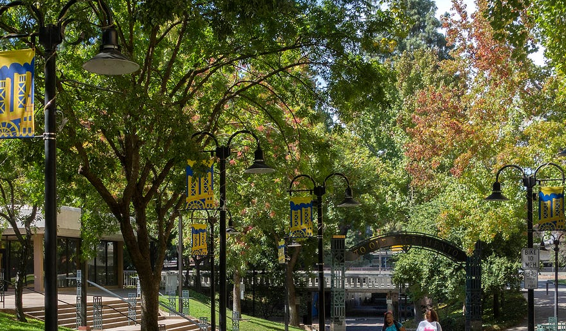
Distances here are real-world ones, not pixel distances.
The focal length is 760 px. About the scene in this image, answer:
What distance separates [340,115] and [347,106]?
74cm

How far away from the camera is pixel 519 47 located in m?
16.1

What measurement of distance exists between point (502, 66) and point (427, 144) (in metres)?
5.02

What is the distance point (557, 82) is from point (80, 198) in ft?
60.1

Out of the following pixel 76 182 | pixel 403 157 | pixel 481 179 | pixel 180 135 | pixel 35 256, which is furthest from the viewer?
pixel 403 157

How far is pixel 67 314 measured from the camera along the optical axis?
2712 cm

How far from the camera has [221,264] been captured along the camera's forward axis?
15859 mm

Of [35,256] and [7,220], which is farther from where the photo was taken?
[35,256]

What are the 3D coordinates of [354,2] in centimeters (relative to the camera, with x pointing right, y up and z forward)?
(165, 376, 1764)

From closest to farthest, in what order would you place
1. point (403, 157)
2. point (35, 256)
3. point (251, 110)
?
point (251, 110) < point (35, 256) < point (403, 157)

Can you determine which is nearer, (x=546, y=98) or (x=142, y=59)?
(x=142, y=59)

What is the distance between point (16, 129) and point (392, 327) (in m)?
12.1

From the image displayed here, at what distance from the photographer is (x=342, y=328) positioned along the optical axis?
124ft

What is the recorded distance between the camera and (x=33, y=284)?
39884 mm

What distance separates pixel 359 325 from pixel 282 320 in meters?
9.36

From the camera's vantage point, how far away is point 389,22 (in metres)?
17.5

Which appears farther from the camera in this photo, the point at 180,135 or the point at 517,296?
the point at 517,296

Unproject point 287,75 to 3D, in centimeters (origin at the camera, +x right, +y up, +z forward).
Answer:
(13, 242, 2064)

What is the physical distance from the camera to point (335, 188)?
39.2 meters

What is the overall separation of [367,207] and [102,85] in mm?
26881

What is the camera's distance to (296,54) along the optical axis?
1932cm

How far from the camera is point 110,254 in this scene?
51.3m

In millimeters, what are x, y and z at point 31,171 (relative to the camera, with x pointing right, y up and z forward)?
(-6322, -148, 19405)
